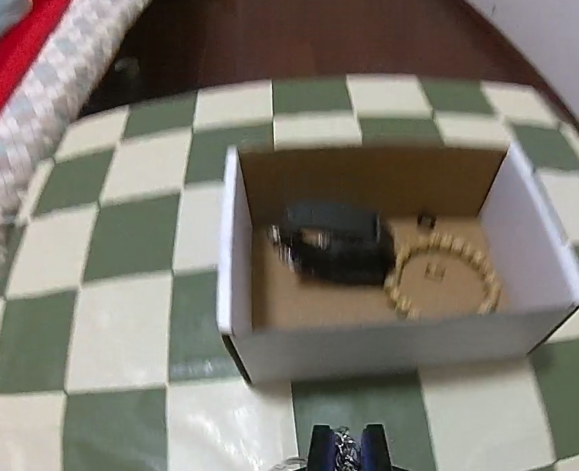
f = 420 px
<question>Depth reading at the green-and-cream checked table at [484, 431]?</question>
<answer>About 197 mm</answer>
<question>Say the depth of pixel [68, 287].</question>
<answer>About 277 mm</answer>
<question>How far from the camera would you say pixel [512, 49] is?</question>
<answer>About 1280 mm</answer>
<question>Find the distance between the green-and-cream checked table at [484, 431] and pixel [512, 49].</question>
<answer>About 1525 mm</answer>
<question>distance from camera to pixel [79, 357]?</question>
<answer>About 242 mm</answer>
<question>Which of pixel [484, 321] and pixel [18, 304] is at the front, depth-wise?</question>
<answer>Pixel [484, 321]</answer>
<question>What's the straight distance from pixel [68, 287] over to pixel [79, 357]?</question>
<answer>About 60 mm</answer>
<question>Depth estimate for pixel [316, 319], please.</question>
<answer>About 248 mm</answer>
